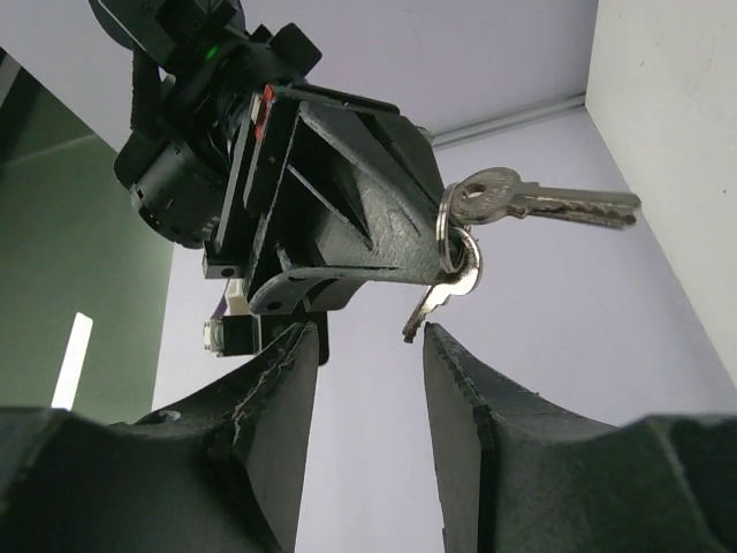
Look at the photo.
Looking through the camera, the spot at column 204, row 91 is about 25cm away.
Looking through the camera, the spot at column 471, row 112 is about 91cm away.
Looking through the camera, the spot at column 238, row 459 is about 6cm away.
